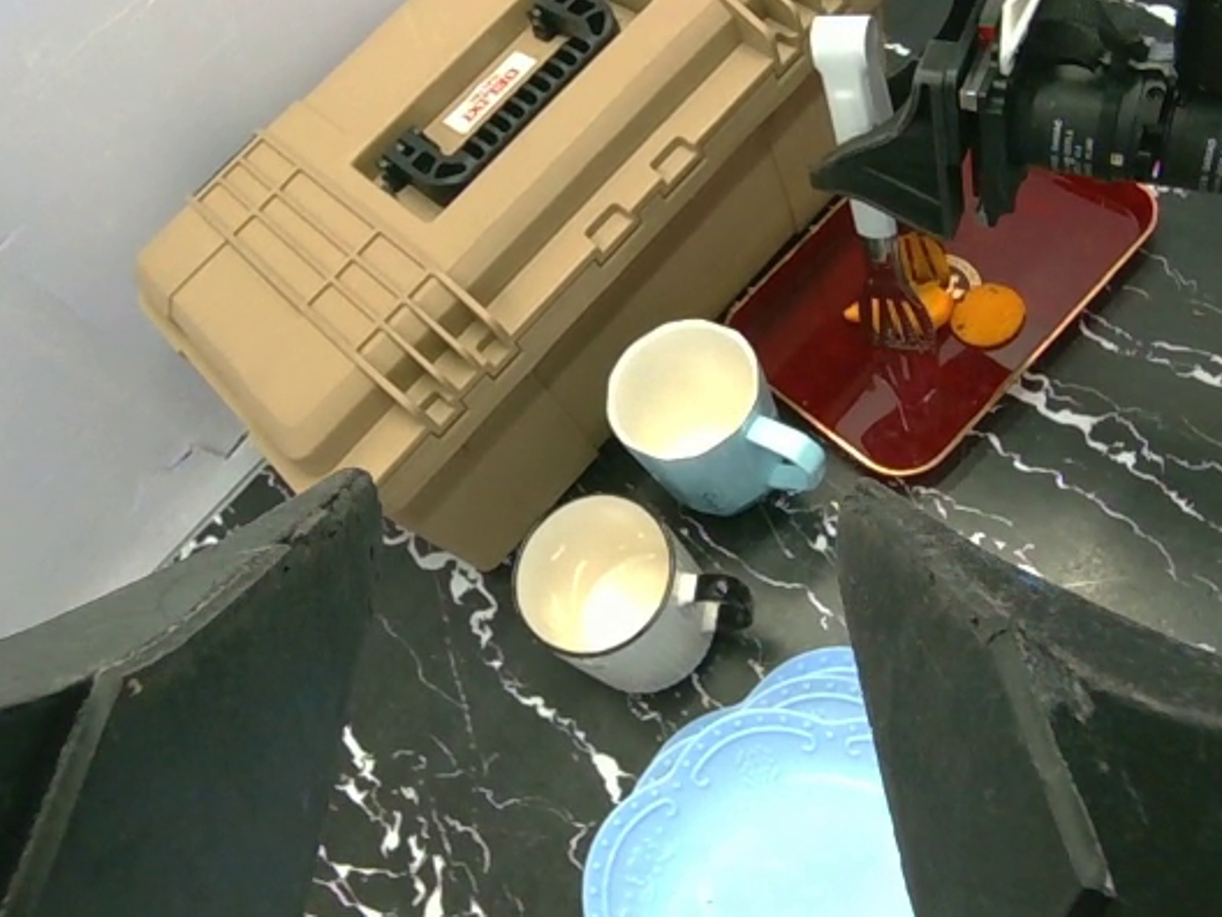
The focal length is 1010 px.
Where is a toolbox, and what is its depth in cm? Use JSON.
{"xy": [526, 188], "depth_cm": 48.5}
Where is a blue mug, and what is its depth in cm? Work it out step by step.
Position in the image: (690, 401)
Opposite edges: (645, 337), (758, 498)
Span in pixels = √((758 - 645)² + (498 - 337)²) = 197 px
Physical span ≈ 11.1 cm
Depth = focal length × physical span / span in pixels = 1010 × 11.1 / 197 = 56.9 cm
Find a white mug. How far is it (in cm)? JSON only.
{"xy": [621, 605], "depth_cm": 50.3}
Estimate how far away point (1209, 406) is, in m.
0.538
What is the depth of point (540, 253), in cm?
49.8
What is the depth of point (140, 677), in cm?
7.7
